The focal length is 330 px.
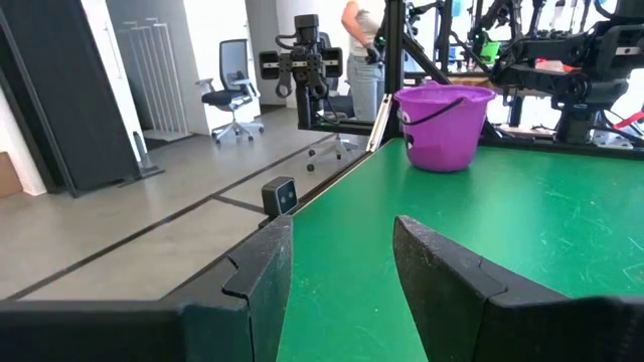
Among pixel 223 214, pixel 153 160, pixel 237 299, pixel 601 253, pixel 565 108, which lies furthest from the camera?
pixel 153 160

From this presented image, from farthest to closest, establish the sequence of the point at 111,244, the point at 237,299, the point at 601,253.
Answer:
1. the point at 111,244
2. the point at 601,253
3. the point at 237,299

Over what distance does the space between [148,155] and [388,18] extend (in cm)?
363.6

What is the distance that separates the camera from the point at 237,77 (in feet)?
12.815

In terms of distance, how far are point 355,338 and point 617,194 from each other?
1.488 ft

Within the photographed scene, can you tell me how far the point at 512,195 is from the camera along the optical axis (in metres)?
0.480

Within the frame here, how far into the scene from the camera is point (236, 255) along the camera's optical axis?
76 millimetres

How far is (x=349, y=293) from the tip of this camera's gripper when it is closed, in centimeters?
22.9

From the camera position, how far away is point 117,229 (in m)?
2.200

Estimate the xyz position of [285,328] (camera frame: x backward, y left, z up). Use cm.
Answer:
(-28.4, 3.2, -12.9)

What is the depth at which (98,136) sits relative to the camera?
268.4 cm

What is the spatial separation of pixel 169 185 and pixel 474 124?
2.851 metres

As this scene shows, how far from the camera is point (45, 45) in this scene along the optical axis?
2355 mm

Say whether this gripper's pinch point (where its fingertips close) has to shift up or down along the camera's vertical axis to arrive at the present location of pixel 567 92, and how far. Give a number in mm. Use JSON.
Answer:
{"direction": "up", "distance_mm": 181}

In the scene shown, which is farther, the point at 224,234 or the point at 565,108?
the point at 224,234

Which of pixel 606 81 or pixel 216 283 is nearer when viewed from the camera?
pixel 216 283

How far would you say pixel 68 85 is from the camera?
2.492 meters

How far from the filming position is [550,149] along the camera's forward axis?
639 millimetres

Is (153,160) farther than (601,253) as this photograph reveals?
Yes

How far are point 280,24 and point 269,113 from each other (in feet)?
4.597

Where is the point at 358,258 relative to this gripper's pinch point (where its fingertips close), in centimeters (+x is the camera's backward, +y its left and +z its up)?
(-25.7, -3.1, -7.0)

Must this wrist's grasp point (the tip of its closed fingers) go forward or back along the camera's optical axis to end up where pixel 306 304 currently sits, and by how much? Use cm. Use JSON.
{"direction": "forward", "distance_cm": 20.0}

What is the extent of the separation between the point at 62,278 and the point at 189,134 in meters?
2.885

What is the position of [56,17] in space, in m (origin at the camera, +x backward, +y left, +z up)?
(-2.375, 1.943, 1.194)

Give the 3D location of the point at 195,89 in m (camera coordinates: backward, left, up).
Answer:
(-3.907, 1.510, 1.083)

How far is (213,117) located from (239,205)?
6.861ft

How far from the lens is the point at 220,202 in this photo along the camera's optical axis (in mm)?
2514
